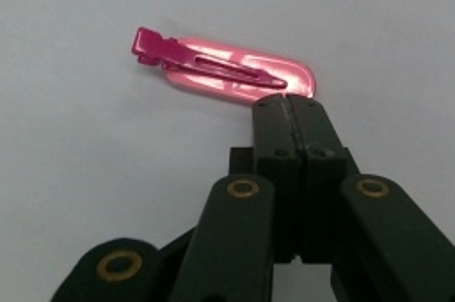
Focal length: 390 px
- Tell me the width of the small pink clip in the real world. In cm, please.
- Around 1.5 cm, I'd say.
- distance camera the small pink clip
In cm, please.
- It's 11.4 cm away.
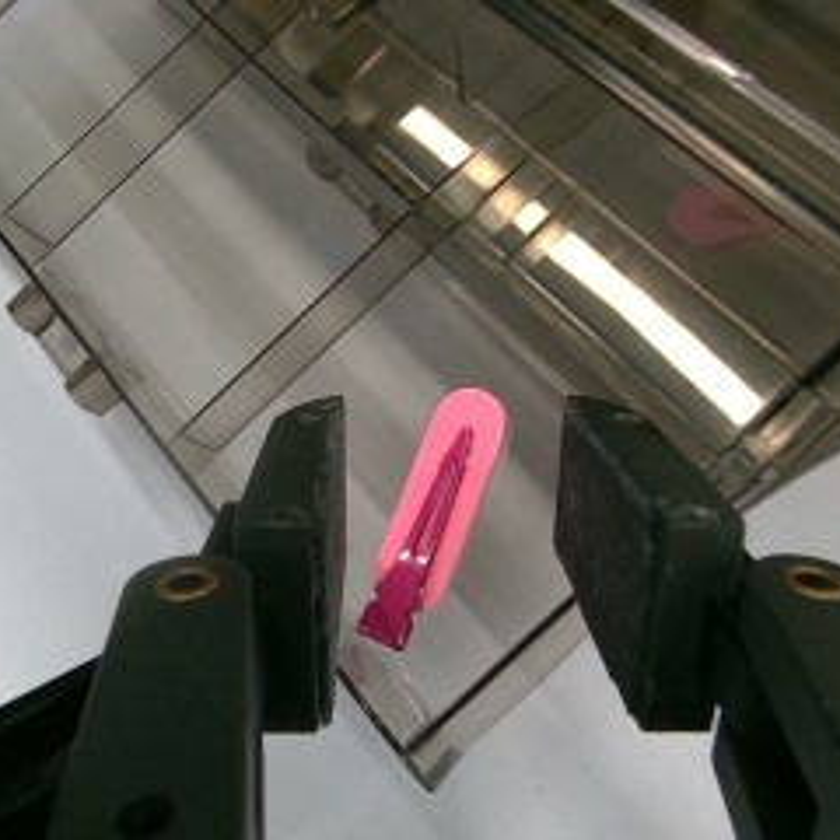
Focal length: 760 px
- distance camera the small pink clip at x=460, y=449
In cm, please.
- It's 14.5 cm away.
